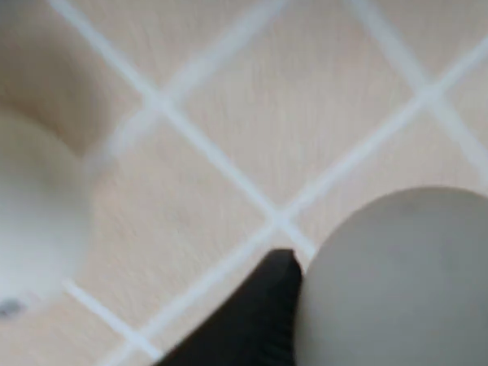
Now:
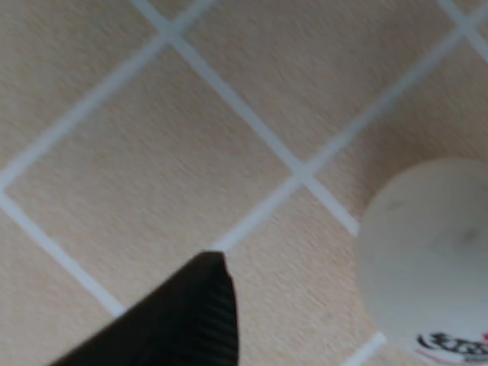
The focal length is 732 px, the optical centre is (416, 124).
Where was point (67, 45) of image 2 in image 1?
out of view
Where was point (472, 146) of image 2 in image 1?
[53, 96]
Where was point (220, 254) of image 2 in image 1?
on the gripper
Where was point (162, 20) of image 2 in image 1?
out of view
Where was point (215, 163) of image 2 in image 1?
out of view
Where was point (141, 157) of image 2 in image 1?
out of view
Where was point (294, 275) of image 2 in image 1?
out of view
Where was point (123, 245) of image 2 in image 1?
out of view
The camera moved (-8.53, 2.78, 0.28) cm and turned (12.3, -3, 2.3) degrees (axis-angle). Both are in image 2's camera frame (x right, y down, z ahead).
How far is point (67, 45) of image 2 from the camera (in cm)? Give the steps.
Match in image 1: out of view, so can't triangulate
Estimated depth ≈ 14.9 cm
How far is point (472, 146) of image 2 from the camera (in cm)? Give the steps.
Match in image 1: (53, 96)
Lens distortion: small
With the camera's turn undone = (53, 96) rotated by (-12.3, 3, -2.3) degrees = (96, 267)
Parallax in x = 96 − 472 = -376 px
Pixels from centre = 96 − 416 = -320 px
Depth = (focal length × move right − pixels from centre × move ahead) ÷ parallax = (732 × (-8.53) − (-320) × 0.28) ÷ (-376) = (-6243.96 − (-89.6)) ÷ (-376) = -6154.36 ÷ (-376) = 16.4 cm
